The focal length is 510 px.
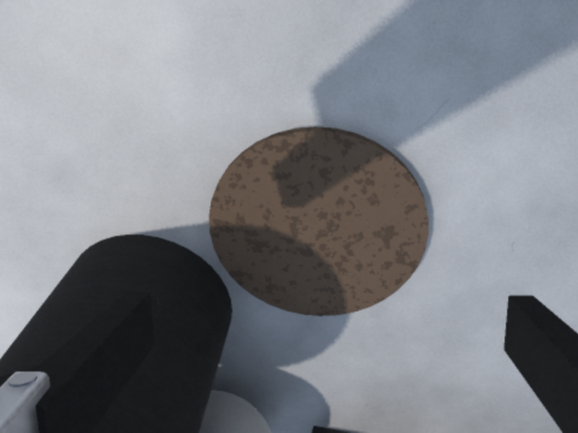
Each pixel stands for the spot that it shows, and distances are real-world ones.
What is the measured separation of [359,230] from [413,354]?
77 mm

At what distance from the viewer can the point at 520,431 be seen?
10.23 inches

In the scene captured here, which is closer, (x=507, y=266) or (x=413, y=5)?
(x=413, y=5)

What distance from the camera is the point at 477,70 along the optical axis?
0.169 metres

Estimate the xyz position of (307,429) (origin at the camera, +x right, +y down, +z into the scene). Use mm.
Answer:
(10, 115, 276)

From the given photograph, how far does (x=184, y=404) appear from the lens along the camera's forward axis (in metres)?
0.174

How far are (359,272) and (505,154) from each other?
0.073 m

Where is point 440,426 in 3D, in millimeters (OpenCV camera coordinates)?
(79, 110, 264)

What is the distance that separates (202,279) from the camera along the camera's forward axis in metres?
0.214

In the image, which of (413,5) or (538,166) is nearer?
(413,5)

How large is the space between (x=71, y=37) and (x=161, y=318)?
101mm

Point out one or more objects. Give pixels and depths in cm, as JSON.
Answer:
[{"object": "mug", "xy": [177, 328], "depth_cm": 18.7}, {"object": "coaster", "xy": [318, 221], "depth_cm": 20.1}]

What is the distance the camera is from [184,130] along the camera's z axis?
0.192 meters

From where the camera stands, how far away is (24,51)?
182 millimetres

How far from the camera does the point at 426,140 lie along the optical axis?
0.183 m

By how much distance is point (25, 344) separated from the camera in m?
0.170

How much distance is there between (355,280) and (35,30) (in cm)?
15.0
